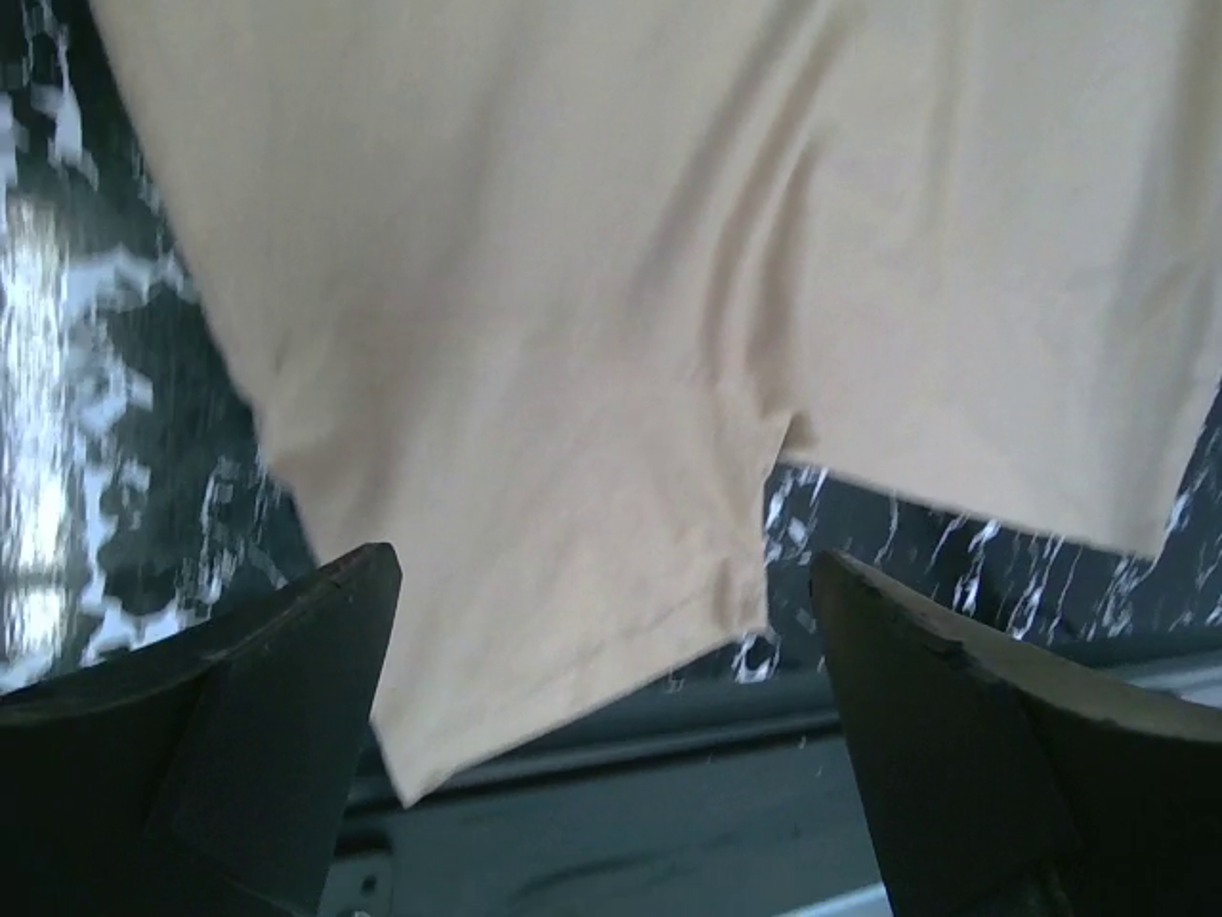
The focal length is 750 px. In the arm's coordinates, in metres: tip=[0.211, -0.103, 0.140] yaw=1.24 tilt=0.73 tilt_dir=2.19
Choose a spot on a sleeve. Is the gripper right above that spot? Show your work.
Sleeve: pixel (573, 574)
Going straight down, the gripper lands at: (435, 423)
Error right in the picture ≈ 0.053 m
Error up in the picture ≈ -0.068 m
Picture right, in the arm's axes = (cos(yaw), sin(yaw)) = (cos(1.24), sin(1.24)) = (0.325, 0.946)
Picture up, in the arm's axes = (-sin(yaw), cos(yaw)) = (-0.946, 0.325)
Move = error right * picture right + error up * picture up = 0.053 * (0.325, 0.946) + (-0.068) * (-0.946, 0.325) = (0.082, 0.028) m
Target = tip + move = (0.211, -0.103) + (0.082, 0.028) = (0.293, -0.075) m
Distance to move = sqrt(0.082^2 + 0.028^2) = 0.087 m
Lined up (within 0.02 m)? 0.087 >= 0.02, so no
